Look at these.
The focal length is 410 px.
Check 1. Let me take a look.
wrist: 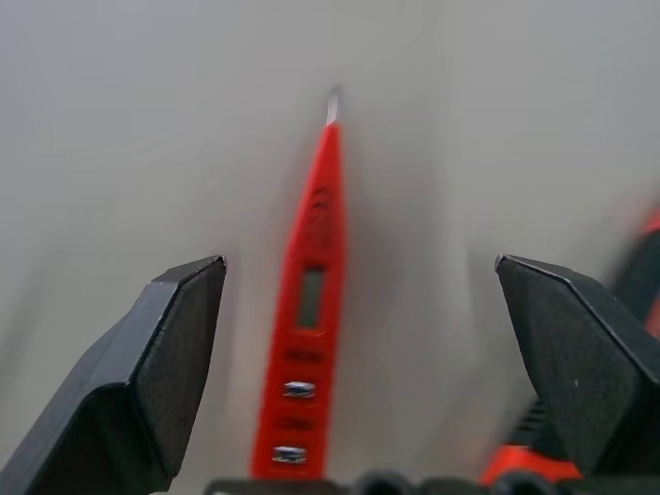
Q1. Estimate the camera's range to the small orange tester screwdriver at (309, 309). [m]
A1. 0.105

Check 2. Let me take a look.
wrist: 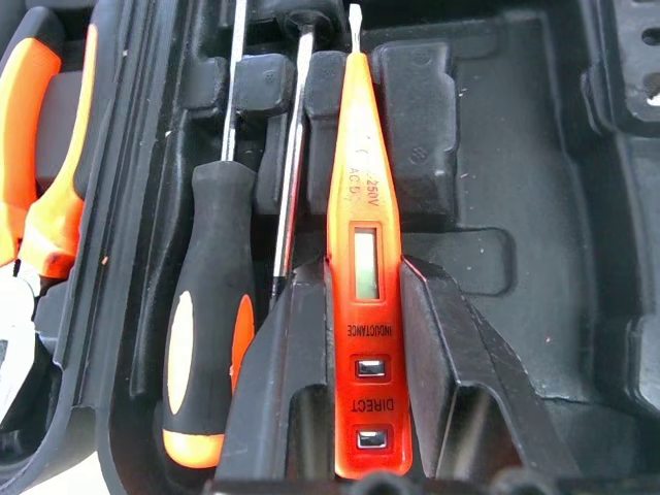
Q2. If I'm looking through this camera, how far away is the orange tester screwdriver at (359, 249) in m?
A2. 0.094

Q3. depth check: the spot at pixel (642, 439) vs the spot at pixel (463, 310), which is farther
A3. spot at pixel (642, 439)

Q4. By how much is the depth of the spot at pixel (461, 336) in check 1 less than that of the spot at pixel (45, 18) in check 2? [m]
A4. 0.039

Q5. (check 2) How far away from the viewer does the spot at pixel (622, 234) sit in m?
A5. 0.097

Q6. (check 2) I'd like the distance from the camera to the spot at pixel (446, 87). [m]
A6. 0.110

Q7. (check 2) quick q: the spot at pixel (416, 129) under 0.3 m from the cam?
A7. yes

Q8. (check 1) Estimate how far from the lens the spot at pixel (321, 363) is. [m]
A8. 0.101

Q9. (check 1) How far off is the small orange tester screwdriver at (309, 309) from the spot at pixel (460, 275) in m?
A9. 0.046

